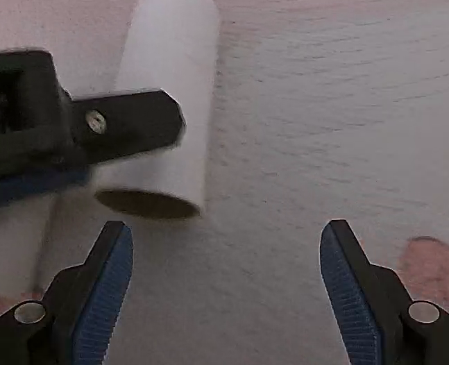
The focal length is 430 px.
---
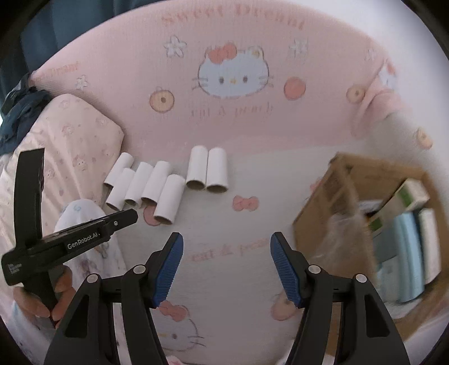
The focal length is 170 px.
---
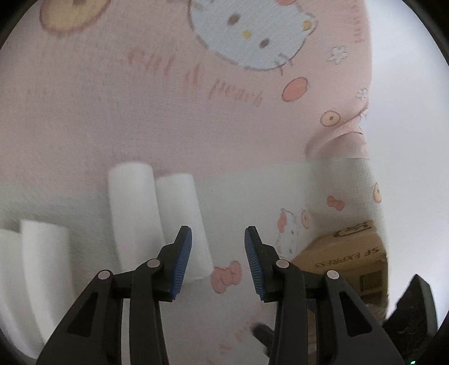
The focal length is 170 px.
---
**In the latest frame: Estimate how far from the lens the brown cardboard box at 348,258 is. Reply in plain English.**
I'd say 18.6 centimetres.

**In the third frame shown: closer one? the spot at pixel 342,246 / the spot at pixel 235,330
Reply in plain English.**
the spot at pixel 235,330

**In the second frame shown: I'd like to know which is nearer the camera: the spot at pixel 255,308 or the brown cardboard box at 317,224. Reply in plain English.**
The brown cardboard box at 317,224, by the look of it.

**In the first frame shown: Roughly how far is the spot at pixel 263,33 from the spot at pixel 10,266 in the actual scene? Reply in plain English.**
Just about 16.0 centimetres.

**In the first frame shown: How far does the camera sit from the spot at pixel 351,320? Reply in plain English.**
Depth: 9.3 centimetres.

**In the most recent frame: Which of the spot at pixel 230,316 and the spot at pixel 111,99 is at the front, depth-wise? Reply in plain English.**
I'd say the spot at pixel 111,99.

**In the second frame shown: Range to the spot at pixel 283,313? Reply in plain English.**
I'd say 23.2 centimetres.

